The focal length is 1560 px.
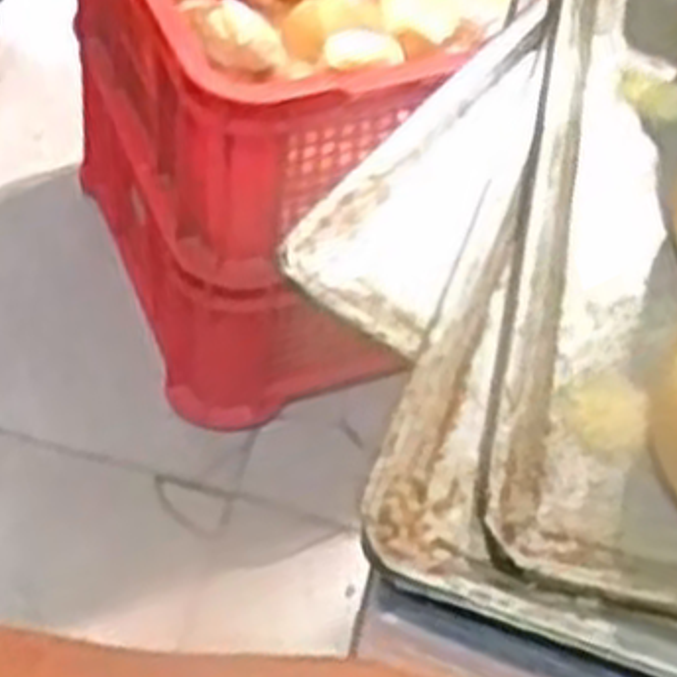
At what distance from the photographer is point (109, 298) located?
1.306 metres

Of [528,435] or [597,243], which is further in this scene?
[597,243]

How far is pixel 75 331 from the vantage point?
1.300m

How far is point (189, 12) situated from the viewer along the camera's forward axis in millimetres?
1101

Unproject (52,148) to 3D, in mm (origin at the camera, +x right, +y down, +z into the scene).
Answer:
(-267, -176, 1437)

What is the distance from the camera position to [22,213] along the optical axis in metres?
1.378

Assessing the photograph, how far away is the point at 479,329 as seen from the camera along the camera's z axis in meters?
0.395

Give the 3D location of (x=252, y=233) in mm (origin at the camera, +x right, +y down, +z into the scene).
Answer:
(-60, -74, 1086)

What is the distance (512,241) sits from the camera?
0.413 meters

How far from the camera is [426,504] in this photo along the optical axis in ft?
1.183

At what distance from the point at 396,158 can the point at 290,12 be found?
723mm

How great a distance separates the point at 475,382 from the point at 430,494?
3.7cm

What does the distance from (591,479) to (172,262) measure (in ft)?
2.678

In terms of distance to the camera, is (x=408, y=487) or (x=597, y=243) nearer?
(x=408, y=487)

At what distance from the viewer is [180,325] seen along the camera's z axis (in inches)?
46.24

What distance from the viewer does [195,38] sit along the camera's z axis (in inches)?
43.08

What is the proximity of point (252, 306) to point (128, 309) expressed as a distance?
191 millimetres

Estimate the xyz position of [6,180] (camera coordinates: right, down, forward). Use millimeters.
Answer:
(-304, -145, 1413)

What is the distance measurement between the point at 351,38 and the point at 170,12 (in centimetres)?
13.3
